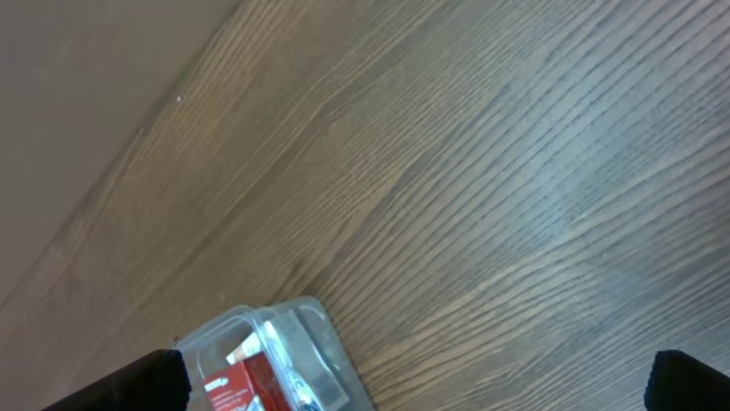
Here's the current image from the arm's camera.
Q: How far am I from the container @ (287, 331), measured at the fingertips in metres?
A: ~0.376 m
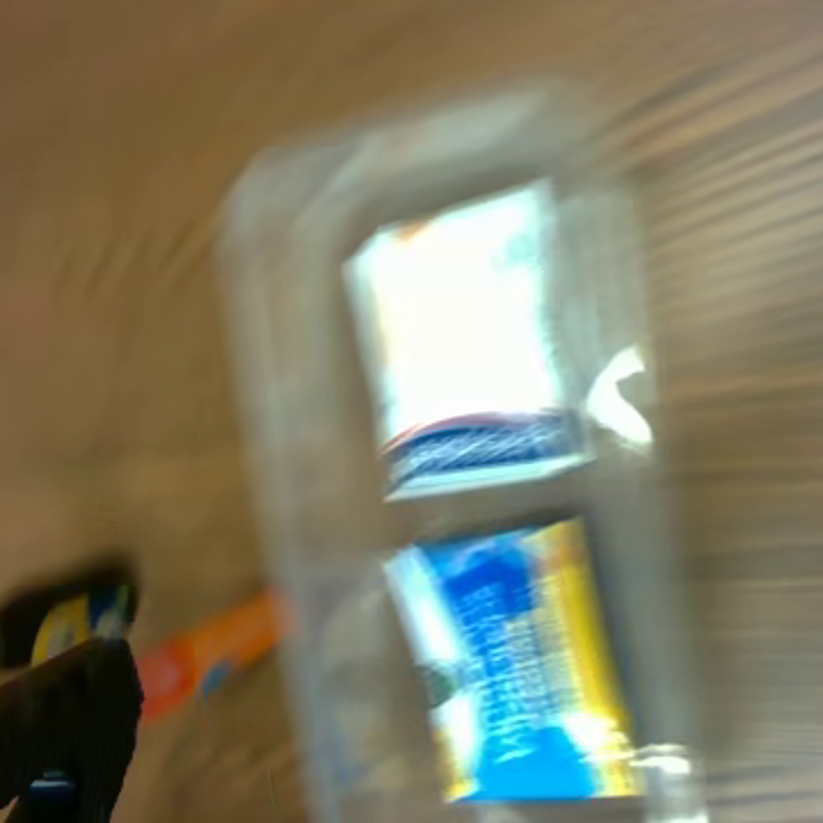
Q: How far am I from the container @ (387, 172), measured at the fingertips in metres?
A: ~0.294 m
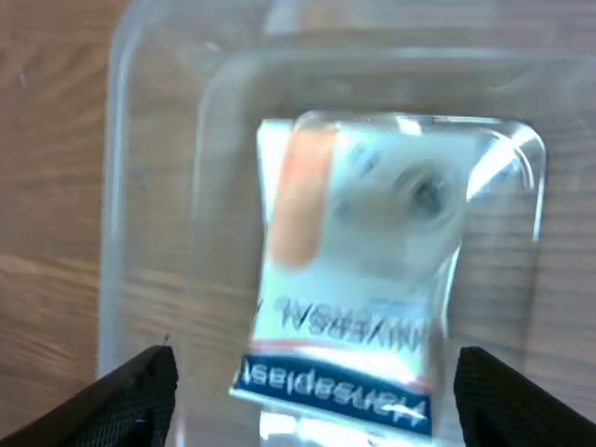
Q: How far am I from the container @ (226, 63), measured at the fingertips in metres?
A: ~0.156 m
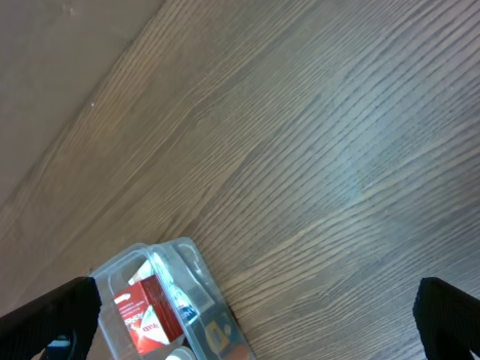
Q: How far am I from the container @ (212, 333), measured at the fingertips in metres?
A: ~0.366 m
